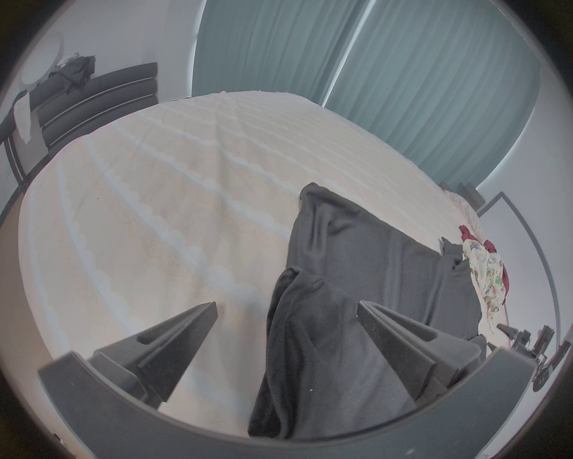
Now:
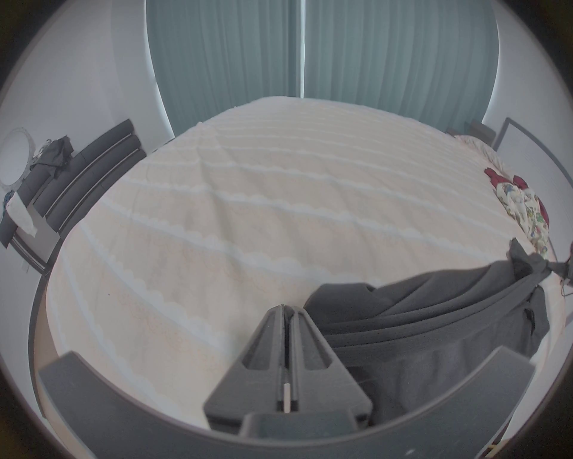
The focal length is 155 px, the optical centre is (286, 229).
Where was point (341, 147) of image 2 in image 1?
[337, 157]
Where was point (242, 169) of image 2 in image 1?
[250, 142]
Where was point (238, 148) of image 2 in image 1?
[252, 125]
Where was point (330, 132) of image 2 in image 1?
[333, 143]
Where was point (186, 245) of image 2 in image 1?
[185, 179]
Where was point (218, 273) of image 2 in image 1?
[206, 205]
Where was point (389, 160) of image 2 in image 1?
[373, 181]
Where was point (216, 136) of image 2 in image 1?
[236, 109]
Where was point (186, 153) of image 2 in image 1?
[204, 112]
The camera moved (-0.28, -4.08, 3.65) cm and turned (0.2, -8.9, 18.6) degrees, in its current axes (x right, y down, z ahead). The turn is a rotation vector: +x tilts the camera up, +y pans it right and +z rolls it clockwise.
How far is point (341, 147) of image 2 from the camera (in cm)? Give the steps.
In image 1: (337, 157)
Lens distortion: too large to triangulate
Depth by eye: about 30.1 cm
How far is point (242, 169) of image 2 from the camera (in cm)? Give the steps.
In image 1: (250, 142)
Lens distortion: too large to triangulate
Depth by eye: about 24.4 cm
